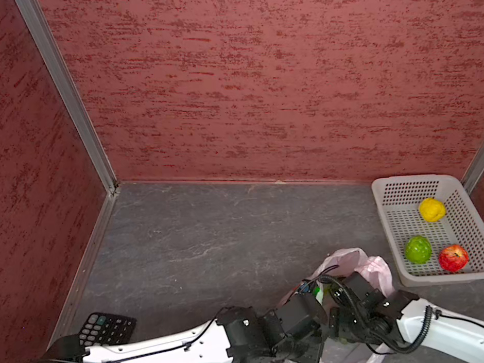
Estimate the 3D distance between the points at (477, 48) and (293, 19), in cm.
46.4
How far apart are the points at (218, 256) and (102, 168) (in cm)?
49.5
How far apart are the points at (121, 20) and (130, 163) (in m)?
0.463
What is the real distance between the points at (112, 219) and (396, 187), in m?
0.874
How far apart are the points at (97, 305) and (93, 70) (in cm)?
60.8
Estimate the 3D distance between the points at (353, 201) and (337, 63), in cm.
43.7
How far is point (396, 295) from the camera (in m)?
0.656
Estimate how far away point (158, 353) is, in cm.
46.7
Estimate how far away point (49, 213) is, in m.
0.934
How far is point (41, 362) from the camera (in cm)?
45.2
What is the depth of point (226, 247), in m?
1.075
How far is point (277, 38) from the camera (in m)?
0.892
